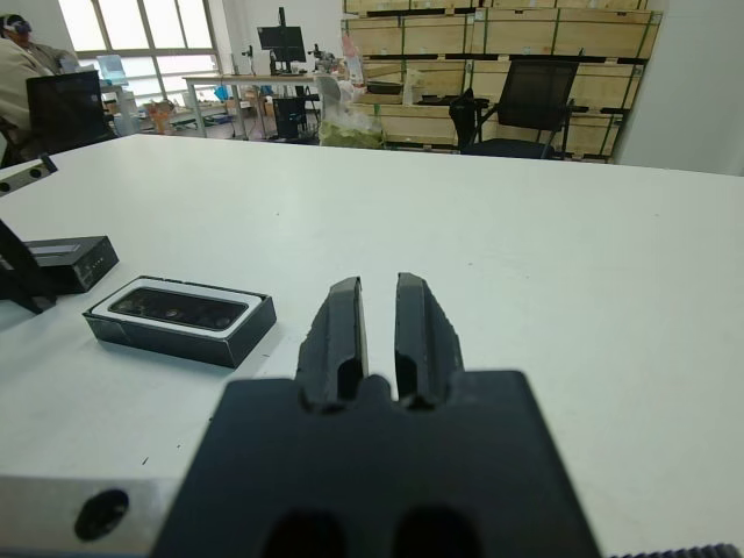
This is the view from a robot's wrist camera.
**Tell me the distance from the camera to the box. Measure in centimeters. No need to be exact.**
Roughly 20 centimetres.

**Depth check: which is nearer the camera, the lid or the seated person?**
The lid.

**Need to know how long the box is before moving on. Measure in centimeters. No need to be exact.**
Roughly 11 centimetres.

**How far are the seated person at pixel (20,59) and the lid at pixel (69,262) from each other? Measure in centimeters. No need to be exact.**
Roughly 250 centimetres.

